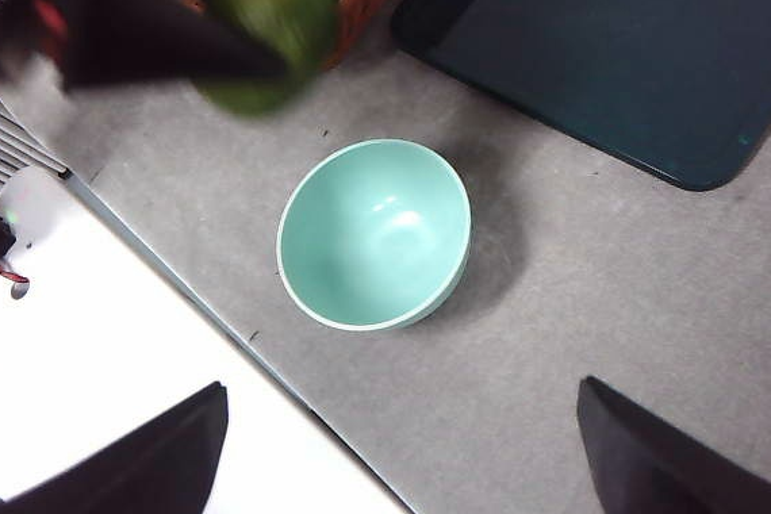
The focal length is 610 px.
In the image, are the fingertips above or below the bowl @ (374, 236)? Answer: below
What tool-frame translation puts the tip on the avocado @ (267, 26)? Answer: 2.1 inches left, then 2.7 inches up, then 5.9 inches forward
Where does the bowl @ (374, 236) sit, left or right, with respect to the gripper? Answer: left
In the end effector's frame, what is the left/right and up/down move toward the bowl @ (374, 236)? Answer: 0.8 inches left, then 2.5 inches down
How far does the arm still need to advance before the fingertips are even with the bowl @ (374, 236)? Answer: 10.9 inches
